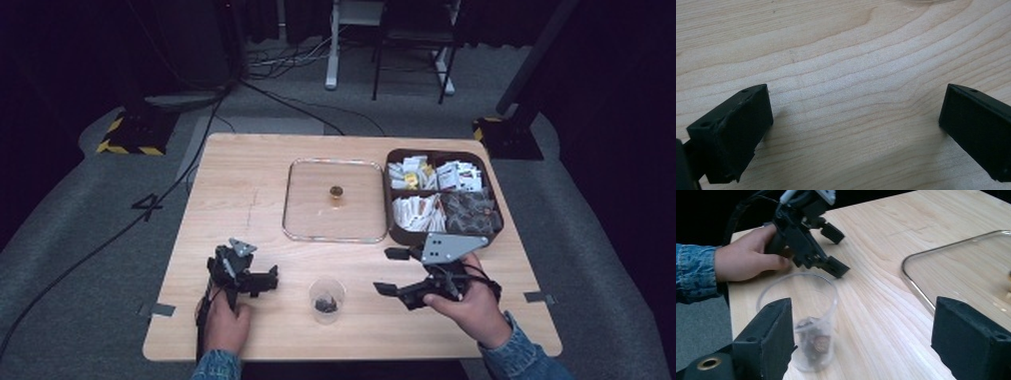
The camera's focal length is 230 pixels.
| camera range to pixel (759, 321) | 78 millimeters |
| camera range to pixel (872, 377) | 235 millimeters |
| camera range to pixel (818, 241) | 431 millimeters |
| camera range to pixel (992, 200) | 529 millimeters |
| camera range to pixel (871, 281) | 345 millimeters |
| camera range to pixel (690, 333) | 1082 millimeters |
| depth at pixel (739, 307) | 316 millimeters |
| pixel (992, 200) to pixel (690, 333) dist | 1287 millimeters |
